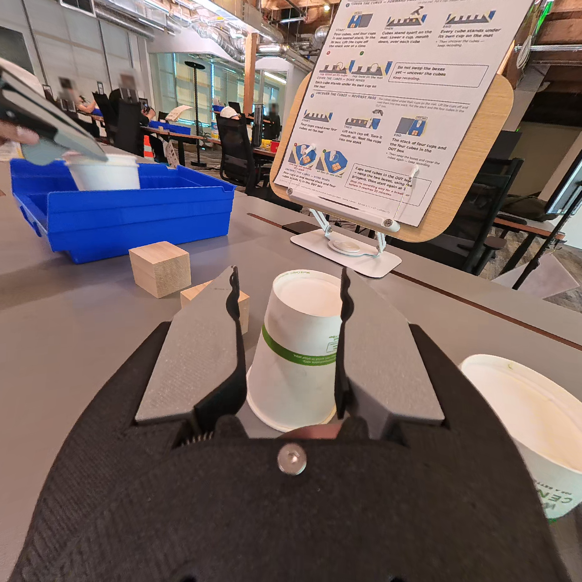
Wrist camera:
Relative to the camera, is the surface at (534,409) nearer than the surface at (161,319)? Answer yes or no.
Yes.

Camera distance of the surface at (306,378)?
175 millimetres.

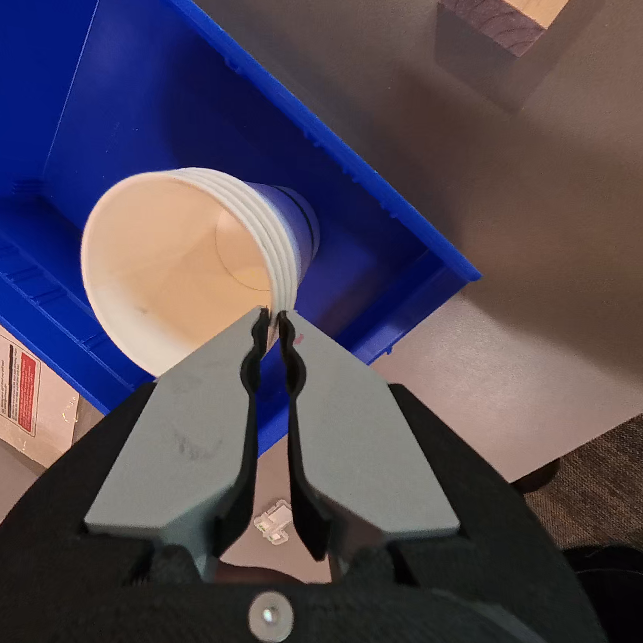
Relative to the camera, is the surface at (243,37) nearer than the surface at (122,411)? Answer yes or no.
No.

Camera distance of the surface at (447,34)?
221 millimetres.

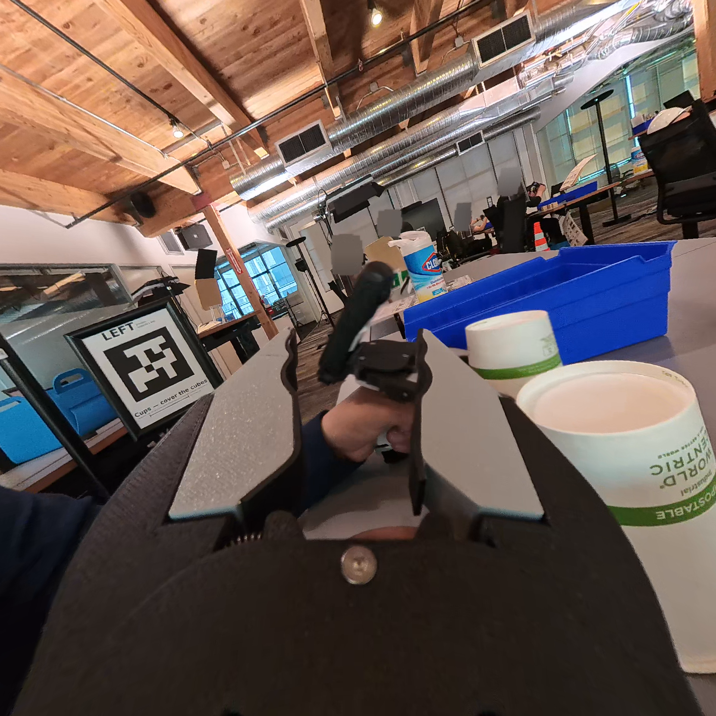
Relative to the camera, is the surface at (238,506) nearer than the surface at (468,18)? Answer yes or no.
Yes.

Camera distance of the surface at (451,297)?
538 millimetres.

